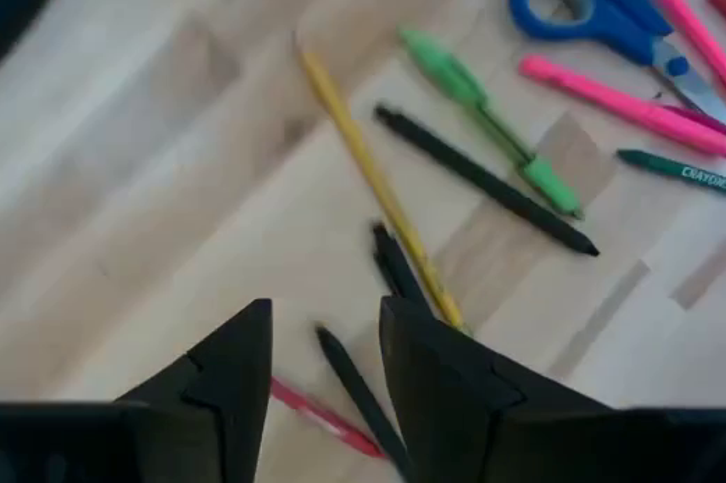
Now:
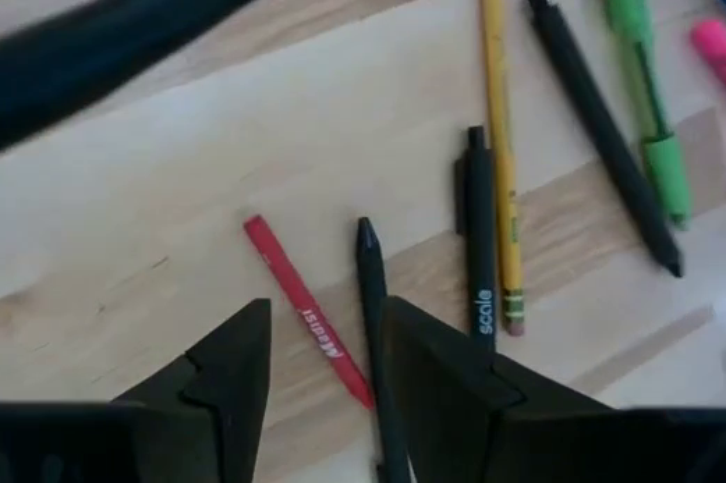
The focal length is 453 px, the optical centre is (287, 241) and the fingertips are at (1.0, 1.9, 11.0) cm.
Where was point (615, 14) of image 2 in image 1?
[451, 90]
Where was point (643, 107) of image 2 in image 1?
[504, 143]
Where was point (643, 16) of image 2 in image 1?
[471, 84]
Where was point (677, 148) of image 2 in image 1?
[545, 162]
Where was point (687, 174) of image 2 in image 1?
[564, 177]
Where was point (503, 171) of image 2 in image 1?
[411, 244]
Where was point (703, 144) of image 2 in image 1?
[569, 144]
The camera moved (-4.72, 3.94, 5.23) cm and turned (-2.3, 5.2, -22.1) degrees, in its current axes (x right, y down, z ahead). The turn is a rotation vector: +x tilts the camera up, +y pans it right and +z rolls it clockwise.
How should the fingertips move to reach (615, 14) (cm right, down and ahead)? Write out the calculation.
In image 1: (451, 90)
Lens distortion: small
With the camera's turn undone = (451, 90) rotated by (2.3, -5.2, 22.1) degrees = (455, 139)
Parallax in x = 455 − 615 = -160 px
Pixels from centre = 455 − 287 = 168 px
Depth = (focal length × move right − pixels from centre × move ahead) / parallax = (453 × (-4.72) − 168 × 5.23) / (-160) = (-2138.16 − 878.64) / (-160) = -3016.8 / (-160) = 18.9 cm
Right of the camera ≈ 13.9 cm
Down from the camera ≈ -9.6 cm
From the fingertips = (right, down, depth) − fingertips = (13.9, -9.6, 18.9) − (1.0, 1.9, 11.0) = (12.9, -11.5, 7.9) cm
Would the fingertips close on that exact spot? no
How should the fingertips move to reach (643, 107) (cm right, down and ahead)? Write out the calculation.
In image 1: (504, 143)
Lens distortion: small
With the camera's turn undone = (504, 143) rotated by (2.3, -5.2, 22.1) degrees = (481, 207)
Parallax in x = 481 − 643 = -162 px
Pixels from centre = 481 − 287 = 194 px
Depth = (focal length × move right − pixels from centre × move ahead) / parallax = (453 × (-4.72) − 194 × 5.23) / (-162) = (-2138.16 − 1014.62) / (-162) = -3152.78 / (-162) = 19.5 cm
Right of the camera ≈ 15.6 cm
Down from the camera ≈ -5.8 cm
From the fingertips = (right, down, depth) − fingertips = (15.6, -5.8, 19.5) − (1.0, 1.9, 11.0) = (14.6, -7.7, 8.5) cm
Would the fingertips close on that exact spot? no
